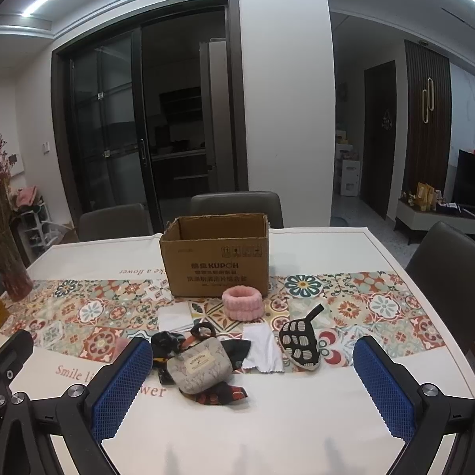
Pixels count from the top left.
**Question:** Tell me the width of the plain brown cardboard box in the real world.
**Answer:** 22.4 centimetres wide.

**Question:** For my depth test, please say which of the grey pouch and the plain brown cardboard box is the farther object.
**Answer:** the plain brown cardboard box

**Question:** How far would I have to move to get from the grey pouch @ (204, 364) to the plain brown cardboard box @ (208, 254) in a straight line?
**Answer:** About 22.3 centimetres apart.

